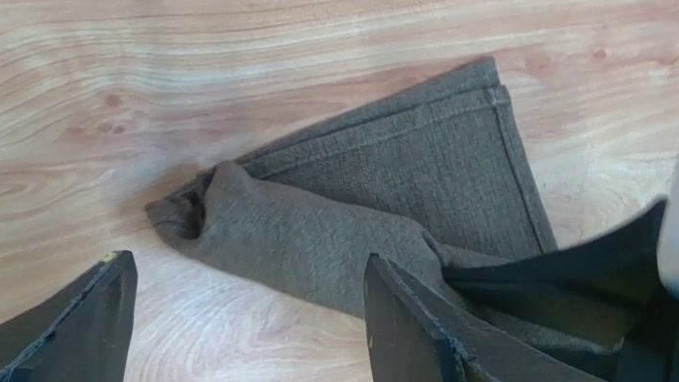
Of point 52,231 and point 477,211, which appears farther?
point 477,211

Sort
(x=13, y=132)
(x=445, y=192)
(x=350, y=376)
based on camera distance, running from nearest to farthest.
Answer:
1. (x=13, y=132)
2. (x=350, y=376)
3. (x=445, y=192)

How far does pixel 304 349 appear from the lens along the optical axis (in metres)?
0.276

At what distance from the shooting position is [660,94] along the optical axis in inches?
15.89

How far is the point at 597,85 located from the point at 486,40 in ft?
0.276

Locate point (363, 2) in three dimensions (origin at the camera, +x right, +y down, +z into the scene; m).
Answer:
(0.010, -0.086, 0.291)

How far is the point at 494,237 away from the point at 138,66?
7.64 inches

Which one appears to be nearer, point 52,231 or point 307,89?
point 52,231

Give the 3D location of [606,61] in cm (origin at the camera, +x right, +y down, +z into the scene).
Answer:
(14.9, -7.3, 37.8)

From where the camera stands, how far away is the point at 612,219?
0.381 m

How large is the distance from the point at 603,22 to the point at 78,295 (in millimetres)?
351

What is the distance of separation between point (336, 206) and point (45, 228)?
11.5 cm

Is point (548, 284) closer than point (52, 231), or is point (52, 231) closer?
point (52, 231)

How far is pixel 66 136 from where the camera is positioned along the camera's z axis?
222 mm

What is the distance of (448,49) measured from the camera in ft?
1.041

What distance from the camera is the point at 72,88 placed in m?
0.223

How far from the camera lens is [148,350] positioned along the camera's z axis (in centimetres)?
23.9

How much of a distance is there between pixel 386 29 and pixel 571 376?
9.22 inches

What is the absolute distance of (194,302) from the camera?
0.249m

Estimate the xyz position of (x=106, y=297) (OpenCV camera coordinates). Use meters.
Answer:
(-0.044, 0.020, 0.113)

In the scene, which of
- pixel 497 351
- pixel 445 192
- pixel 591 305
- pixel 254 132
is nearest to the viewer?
pixel 497 351

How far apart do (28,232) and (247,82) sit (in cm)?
10.5

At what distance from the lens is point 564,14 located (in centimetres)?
36.0
